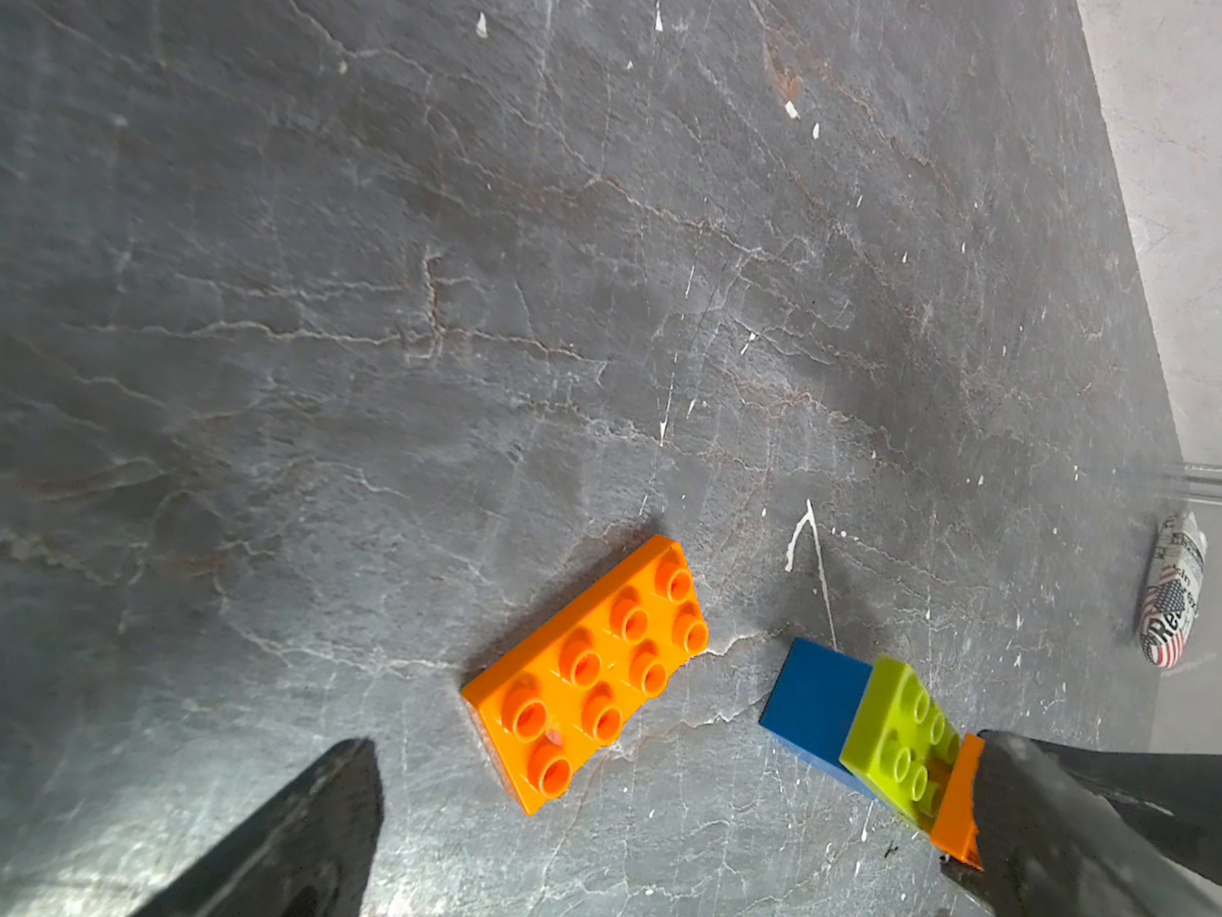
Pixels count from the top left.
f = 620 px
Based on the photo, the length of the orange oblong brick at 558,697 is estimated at 0.062 m.
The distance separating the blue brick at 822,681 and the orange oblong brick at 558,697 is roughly 0.102 m.
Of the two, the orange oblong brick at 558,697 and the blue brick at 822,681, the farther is the blue brick.
